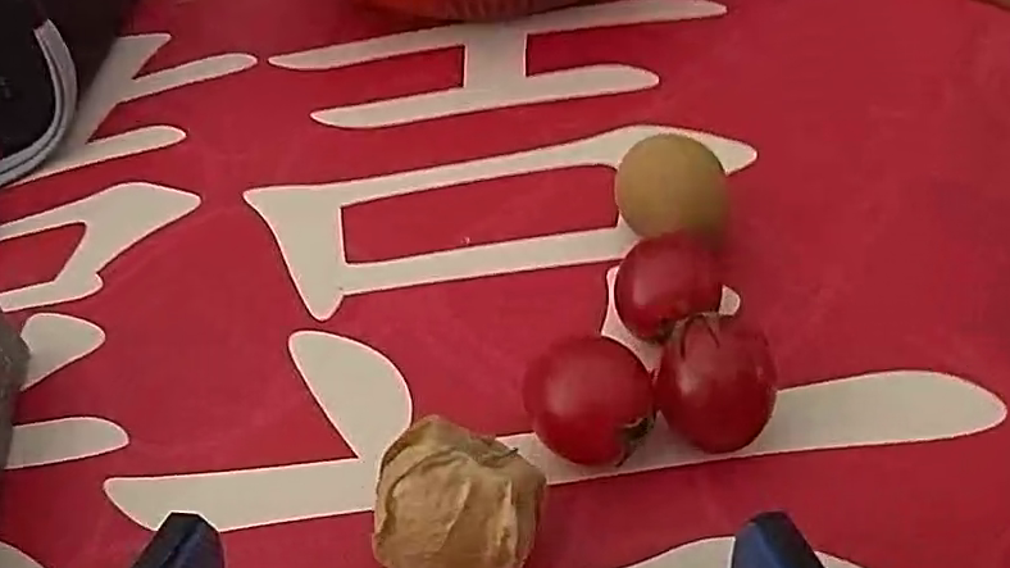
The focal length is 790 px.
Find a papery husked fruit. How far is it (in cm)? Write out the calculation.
Position in the image: (456, 510)
Edge pixels: (374, 499), (535, 536)
Size in the image = sqrt((535 - 374)^2 + (536 - 499)^2) = 165 px
Physical size: about 2.5 cm
Distance from the camera = focal length * physical size / size in the image = 790 * 2.5 / 165 = 12.0 cm
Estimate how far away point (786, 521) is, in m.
0.105
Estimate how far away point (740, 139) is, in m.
0.198
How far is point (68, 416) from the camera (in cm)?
16.5
